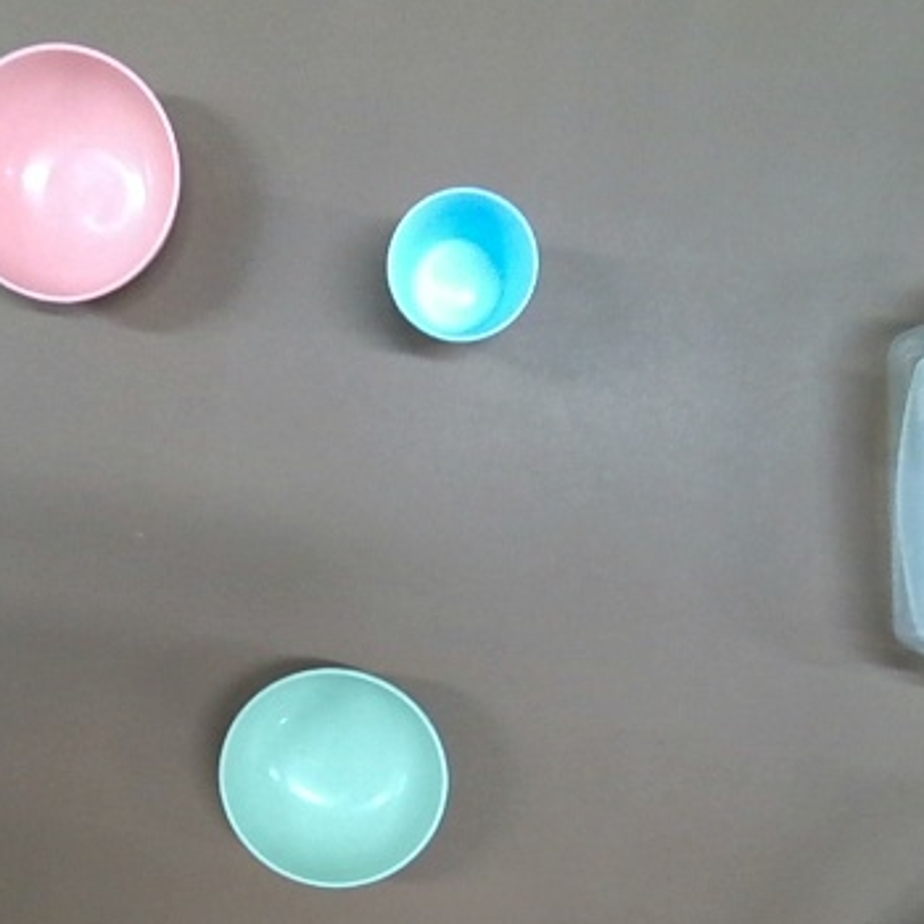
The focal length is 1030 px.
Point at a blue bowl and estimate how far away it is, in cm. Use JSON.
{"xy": [465, 252], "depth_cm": 59.2}
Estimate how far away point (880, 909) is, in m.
0.64
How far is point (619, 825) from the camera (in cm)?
64.6
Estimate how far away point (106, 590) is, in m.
0.65
